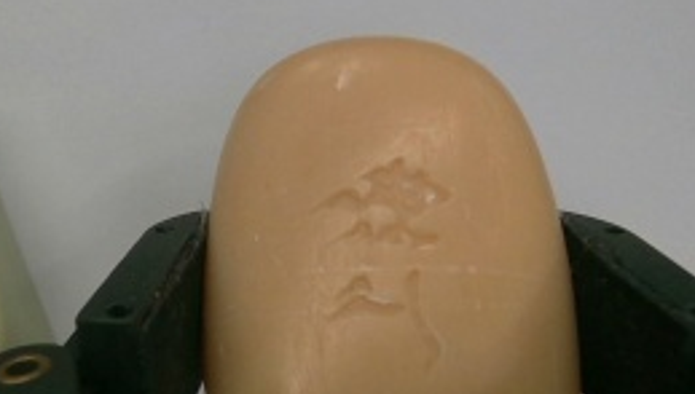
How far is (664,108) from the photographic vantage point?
221 mm

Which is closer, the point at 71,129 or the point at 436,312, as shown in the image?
the point at 436,312

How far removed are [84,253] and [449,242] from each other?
0.458 feet

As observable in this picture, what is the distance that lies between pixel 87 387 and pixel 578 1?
9.67 inches

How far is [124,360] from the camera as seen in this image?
0.213ft

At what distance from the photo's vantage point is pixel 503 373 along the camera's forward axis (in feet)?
0.244

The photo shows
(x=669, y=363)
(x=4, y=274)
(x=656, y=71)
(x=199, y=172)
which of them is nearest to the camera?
(x=669, y=363)

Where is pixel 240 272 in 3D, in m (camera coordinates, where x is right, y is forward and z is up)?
(-0.015, 0.080, -0.010)

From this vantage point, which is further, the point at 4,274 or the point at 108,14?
the point at 108,14

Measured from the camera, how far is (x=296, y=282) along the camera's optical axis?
0.077m

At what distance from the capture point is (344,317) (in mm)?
74

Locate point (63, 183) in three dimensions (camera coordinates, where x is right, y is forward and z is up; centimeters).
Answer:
(-9.6, 19.2, 0.4)

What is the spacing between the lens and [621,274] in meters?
0.079

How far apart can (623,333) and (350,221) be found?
0.128ft

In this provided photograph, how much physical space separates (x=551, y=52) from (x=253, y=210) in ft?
0.610

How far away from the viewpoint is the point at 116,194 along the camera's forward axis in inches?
7.50

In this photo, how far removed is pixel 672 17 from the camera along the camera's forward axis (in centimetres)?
24.6

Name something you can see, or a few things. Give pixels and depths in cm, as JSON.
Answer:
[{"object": "soap", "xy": [393, 298], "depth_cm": 7.5}]
